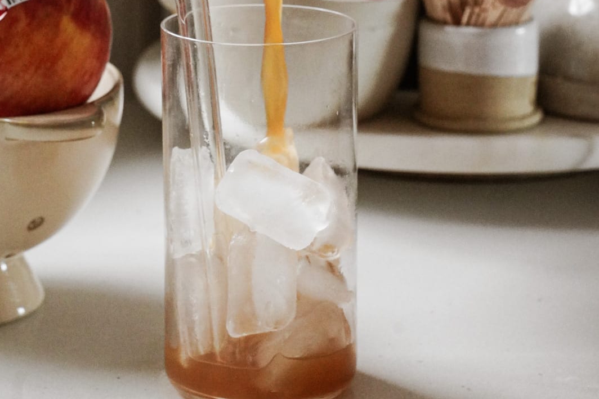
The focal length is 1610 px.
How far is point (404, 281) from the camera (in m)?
0.737
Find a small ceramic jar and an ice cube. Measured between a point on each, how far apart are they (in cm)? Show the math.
Small ceramic jar: at (477, 77), depth ≈ 84.7 cm
Ice cube: at (190, 201), depth ≈ 61.8 cm
Gap in the image plane ≈ 15.2 cm
Depth gap = 84.7 - 61.8 = 22.9 cm
Distance = √(gap in the image plane² + depth gap²) = √(15.2² + 22.9²) = 27.5 cm
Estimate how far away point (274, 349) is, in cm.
60.4
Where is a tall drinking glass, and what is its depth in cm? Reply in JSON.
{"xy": [262, 214], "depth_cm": 59.4}
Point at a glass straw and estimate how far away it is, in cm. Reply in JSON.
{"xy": [186, 9], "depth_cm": 61.7}
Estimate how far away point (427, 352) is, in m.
0.665
